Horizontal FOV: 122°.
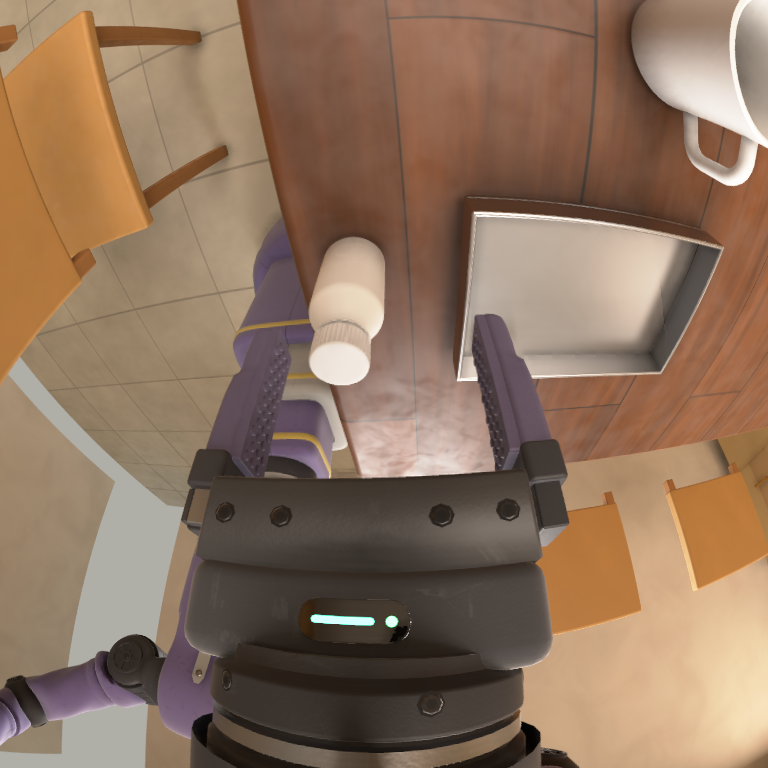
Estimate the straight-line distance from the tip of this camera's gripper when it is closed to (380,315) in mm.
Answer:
82

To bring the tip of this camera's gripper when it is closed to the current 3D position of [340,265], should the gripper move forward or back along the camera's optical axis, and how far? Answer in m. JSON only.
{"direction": "forward", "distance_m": 0.082}

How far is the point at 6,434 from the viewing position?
1433mm

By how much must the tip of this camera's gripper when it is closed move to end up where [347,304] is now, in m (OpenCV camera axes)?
(-0.018, -0.026, 0.064)

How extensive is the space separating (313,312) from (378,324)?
3.9 centimetres

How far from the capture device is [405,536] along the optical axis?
2.44 inches

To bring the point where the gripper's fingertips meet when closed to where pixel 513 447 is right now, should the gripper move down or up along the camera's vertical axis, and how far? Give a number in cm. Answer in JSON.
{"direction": "down", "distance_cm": 3.3}

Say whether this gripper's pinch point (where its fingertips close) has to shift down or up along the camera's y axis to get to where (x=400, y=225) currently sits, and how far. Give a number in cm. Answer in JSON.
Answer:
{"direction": "up", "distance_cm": 9.4}

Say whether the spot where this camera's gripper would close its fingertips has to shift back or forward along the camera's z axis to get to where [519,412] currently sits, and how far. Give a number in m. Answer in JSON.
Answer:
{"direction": "back", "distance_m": 0.040}

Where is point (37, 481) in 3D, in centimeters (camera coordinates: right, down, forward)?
(-249.3, 70.2, 165.9)

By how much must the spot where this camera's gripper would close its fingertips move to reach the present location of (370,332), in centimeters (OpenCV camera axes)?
(-0.5, -1.2, 7.4)

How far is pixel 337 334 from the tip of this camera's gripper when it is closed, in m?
0.053

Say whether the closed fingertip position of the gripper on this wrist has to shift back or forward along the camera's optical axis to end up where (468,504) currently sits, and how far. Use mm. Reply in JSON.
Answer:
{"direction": "back", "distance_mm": 64}

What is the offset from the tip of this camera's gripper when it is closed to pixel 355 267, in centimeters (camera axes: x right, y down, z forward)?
(-1.5, -5.4, 8.1)

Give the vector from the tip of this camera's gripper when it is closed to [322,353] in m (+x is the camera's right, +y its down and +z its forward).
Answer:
(-0.029, 0.002, 0.049)

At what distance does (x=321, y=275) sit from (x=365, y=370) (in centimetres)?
7.4

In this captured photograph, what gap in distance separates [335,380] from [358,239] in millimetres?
109

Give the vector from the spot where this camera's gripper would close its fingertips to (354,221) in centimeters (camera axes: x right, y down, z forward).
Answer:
(-1.8, -9.7, 10.4)

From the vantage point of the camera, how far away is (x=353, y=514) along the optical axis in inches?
2.59

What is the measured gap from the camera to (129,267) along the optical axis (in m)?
1.048
